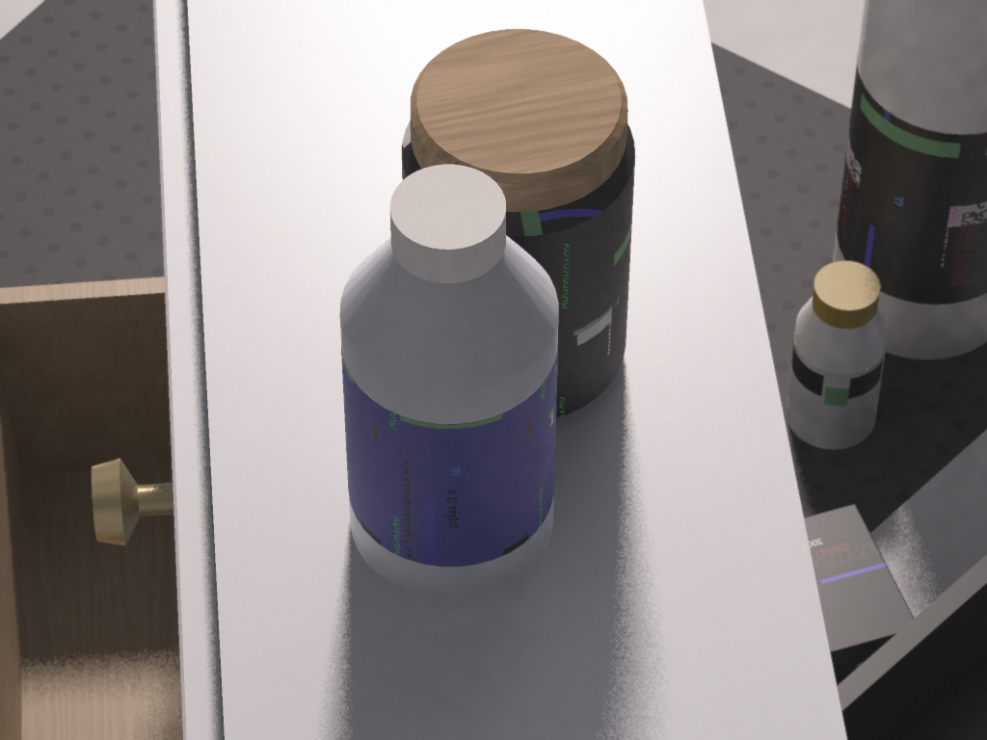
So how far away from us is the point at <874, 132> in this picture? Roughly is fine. 1.5 m.
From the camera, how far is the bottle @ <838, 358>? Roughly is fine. 1.5 m.
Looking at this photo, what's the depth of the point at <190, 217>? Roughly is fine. 1.0 m.
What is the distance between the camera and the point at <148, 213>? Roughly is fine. 1.7 m.
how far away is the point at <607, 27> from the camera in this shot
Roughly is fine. 1.1 m.
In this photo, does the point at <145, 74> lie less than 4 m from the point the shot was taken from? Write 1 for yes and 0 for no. 1
